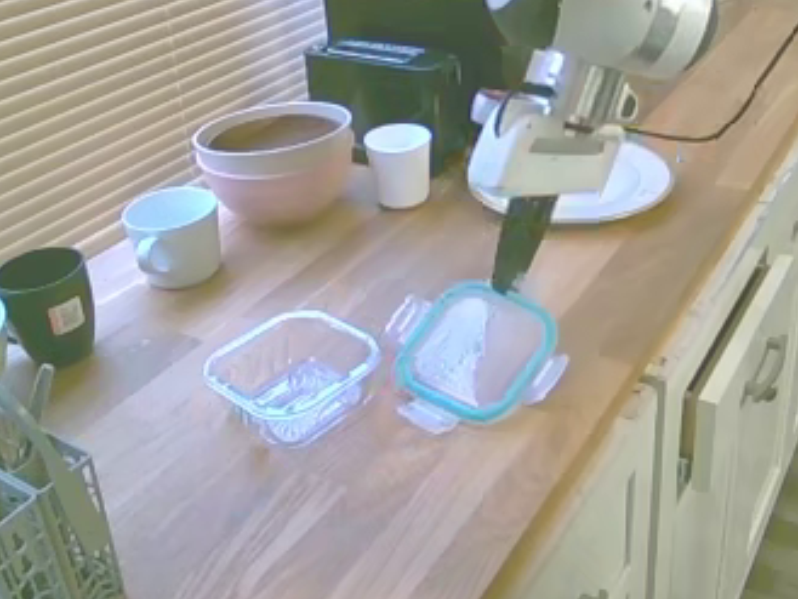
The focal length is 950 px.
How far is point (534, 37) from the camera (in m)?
0.70
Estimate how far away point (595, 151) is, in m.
0.90
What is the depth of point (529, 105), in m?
0.80
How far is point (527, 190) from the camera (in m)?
0.82
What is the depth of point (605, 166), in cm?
92.2
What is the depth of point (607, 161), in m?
0.92
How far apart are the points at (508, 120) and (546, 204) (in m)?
0.12
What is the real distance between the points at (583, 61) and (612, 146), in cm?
20.0
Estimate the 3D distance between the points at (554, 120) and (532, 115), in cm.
3.6
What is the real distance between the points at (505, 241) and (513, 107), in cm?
14.9
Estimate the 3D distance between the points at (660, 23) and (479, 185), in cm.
19.8
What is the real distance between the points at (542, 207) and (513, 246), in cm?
4.4
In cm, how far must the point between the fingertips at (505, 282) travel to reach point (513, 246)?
4.2
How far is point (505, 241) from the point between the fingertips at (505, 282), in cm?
4.4
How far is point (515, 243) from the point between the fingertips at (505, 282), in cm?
4.6
